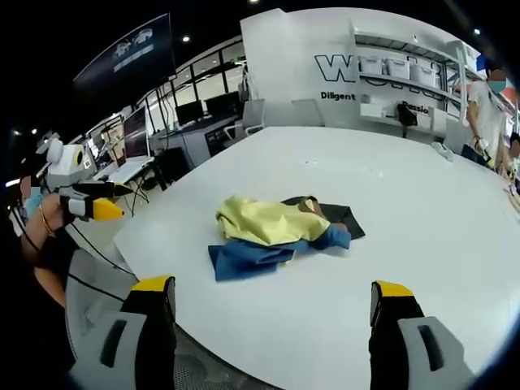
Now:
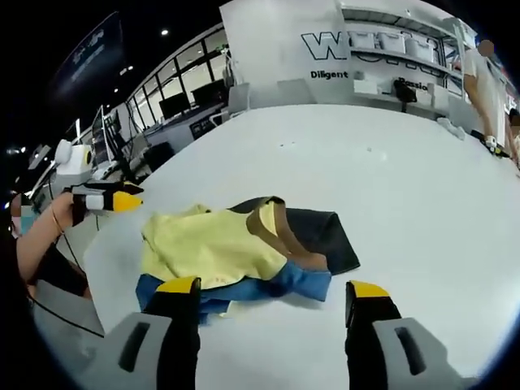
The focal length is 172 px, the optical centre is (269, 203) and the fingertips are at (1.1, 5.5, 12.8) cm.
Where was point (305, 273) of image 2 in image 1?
[339, 232]
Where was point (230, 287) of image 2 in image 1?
[293, 243]
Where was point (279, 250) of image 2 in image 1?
[324, 219]
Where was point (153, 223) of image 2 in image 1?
[234, 203]
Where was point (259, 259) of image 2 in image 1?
[314, 224]
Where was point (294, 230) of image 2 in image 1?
[325, 215]
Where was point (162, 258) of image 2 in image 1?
[245, 227]
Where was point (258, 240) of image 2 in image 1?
[312, 214]
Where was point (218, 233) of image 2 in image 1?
[287, 211]
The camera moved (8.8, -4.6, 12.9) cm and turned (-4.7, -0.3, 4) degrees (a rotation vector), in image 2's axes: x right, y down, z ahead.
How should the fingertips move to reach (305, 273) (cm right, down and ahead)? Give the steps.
In image 1: (339, 232)
Lens distortion: small
Without the rotation = (339, 232) rotated by (4.7, 0.3, -4) degrees = (341, 213)
Disparity in y = 213 − 273 = -60 px
Pixels from centre = 213 − 203 = 10 px
Depth = (focal length × move down − pixels from centre × move ahead) / disparity = (172 × (-4.6) − 10 × 12.9) / (-60) = (-791.2 − 129) / (-60) = -920.2 / (-60) = 15.3 cm
Right of the camera ≈ 3.5 cm
Down from the camera ≈ 6.8 cm
From the fingertips = (right, down, depth) − fingertips = (3.5, 6.8, 15.3) − (1.1, 5.5, 12.8) = (2.4, 1.3, 2.5) cm
Between the fingers? no
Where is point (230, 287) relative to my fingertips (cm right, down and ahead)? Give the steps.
In image 1: (293, 243)
Lens distortion: too large to triangulate
Depth ≈ 16.3 cm
Right of the camera ≈ -4.2 cm
Down from the camera ≈ 8.9 cm
From the fingertips = (right, down, depth) − fingertips = (-4.2, 8.9, 16.3) − (1.1, 5.5, 12.8) = (-5.3, 3.4, 3.5) cm
Between the fingers? no
